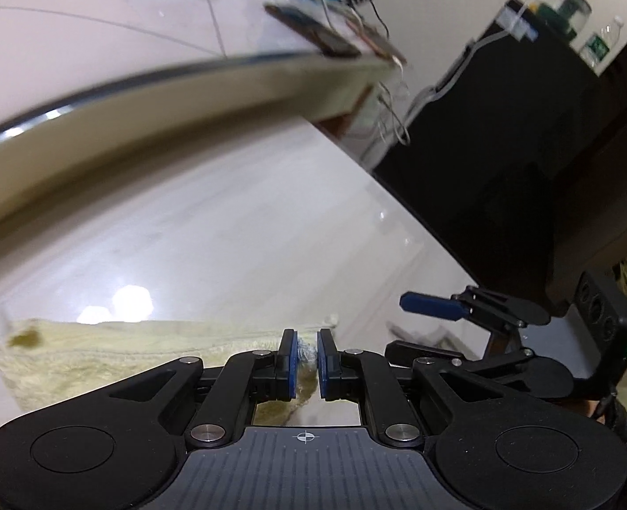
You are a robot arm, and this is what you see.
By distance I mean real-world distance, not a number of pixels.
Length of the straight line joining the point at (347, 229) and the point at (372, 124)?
60.2cm

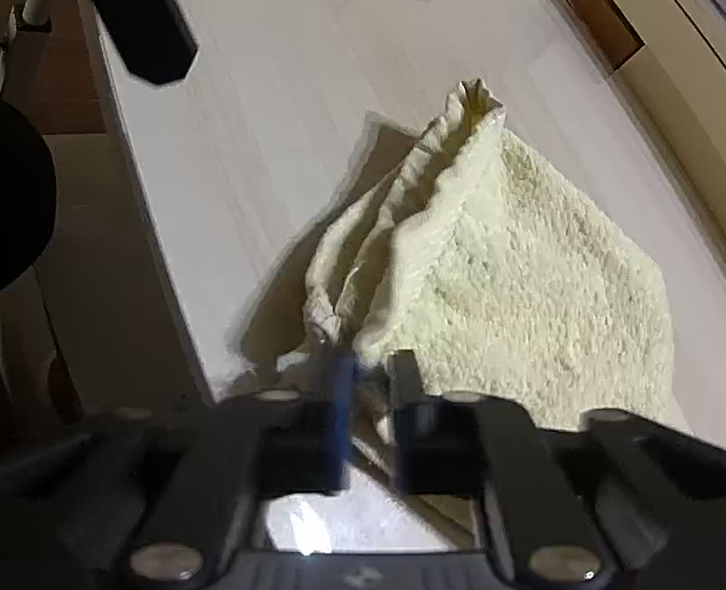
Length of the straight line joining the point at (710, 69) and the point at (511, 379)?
33.5cm

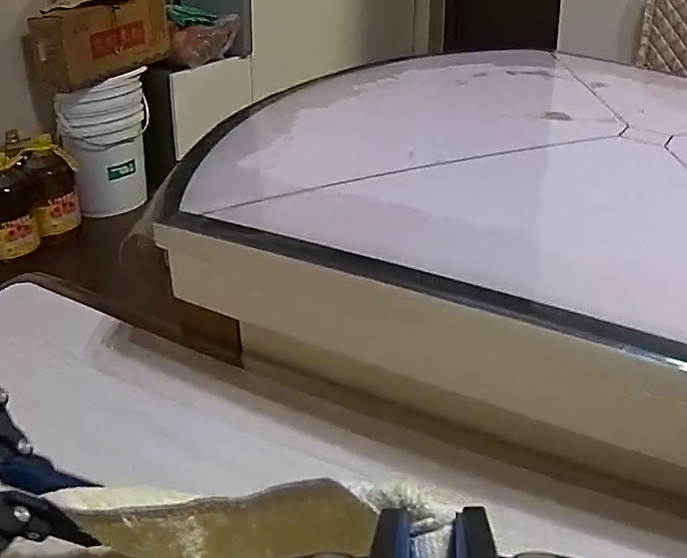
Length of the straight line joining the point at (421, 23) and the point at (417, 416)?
328.0cm

